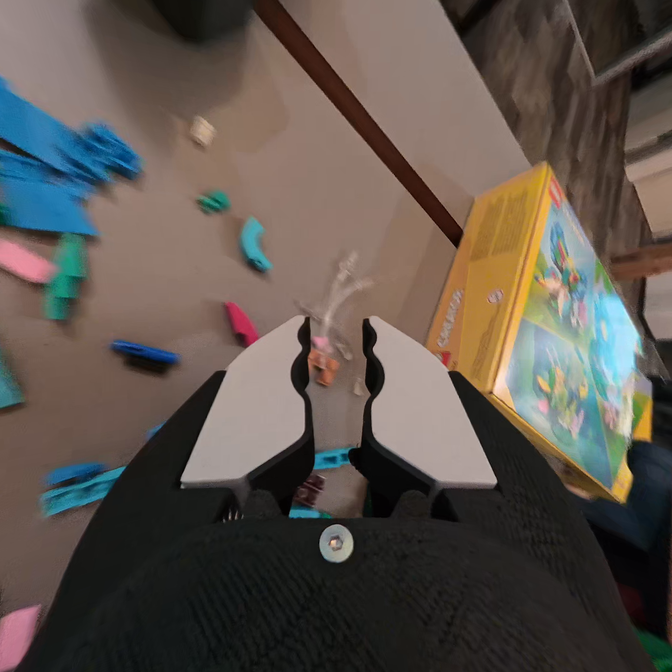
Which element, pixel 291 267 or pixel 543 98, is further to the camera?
pixel 543 98

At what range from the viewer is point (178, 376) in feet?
0.448

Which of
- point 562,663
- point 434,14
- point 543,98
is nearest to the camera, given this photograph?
point 562,663

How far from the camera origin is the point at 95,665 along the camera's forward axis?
38mm

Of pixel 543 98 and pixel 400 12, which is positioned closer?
pixel 400 12

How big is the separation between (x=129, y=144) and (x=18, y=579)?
0.571 feet

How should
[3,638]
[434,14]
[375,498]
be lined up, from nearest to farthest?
1. [3,638]
2. [375,498]
3. [434,14]

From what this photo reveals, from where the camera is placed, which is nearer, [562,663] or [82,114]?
[562,663]

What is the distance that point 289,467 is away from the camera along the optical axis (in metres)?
0.070

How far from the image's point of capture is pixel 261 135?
0.163 m

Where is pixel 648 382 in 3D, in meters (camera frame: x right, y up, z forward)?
(0.338, -0.050, 0.314)

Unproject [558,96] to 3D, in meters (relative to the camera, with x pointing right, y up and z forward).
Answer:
(1.672, 1.793, 2.211)

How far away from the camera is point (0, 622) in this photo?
101 mm

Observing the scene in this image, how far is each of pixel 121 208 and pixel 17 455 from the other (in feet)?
0.336

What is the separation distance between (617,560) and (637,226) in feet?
12.374

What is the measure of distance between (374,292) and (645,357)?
13.476ft

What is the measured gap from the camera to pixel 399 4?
22.9 cm

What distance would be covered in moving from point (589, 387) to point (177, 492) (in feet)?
1.008

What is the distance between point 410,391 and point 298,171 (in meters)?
0.151

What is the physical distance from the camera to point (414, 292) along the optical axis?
226 mm

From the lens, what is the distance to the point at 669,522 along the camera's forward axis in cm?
99.2

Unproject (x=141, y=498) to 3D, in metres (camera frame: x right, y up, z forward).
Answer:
(-0.040, -0.033, 0.060)

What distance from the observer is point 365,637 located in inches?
1.57
